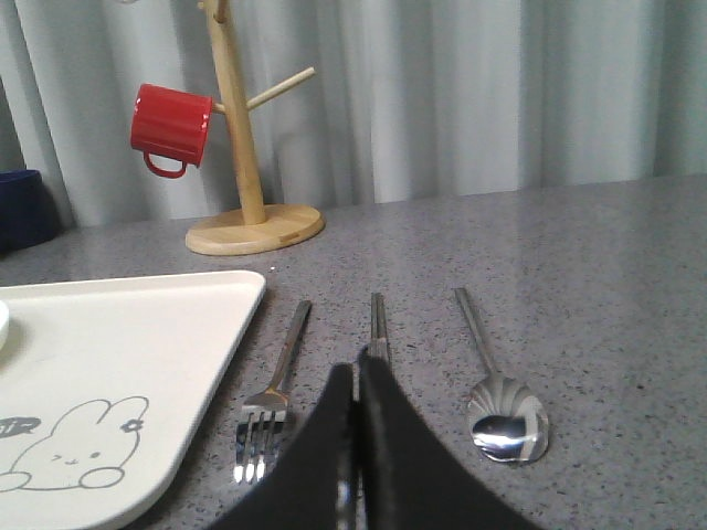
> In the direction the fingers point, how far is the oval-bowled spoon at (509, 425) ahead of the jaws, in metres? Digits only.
0.11
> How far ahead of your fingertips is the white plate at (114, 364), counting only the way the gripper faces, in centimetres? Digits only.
21
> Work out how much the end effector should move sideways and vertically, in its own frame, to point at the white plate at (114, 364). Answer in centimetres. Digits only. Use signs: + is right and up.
[-16, -12]
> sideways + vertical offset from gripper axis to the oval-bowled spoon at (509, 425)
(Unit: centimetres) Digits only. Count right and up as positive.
[7, -9]
